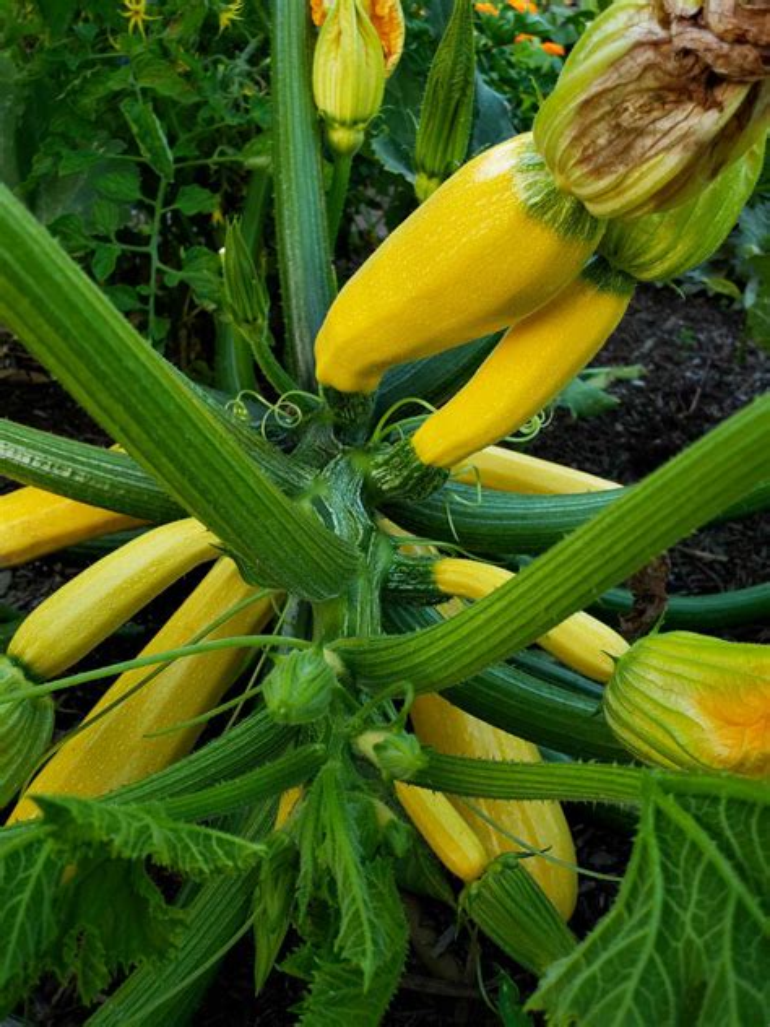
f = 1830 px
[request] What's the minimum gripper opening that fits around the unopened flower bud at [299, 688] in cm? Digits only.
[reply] 2.9
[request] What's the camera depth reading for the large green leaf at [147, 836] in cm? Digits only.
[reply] 73.8
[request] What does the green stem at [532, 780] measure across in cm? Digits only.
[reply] 1.5
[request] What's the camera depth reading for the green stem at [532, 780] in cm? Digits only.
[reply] 81.2
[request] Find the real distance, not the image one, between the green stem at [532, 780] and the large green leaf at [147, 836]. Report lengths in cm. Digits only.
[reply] 17.8
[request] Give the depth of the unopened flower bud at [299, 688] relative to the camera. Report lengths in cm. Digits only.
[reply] 80.1
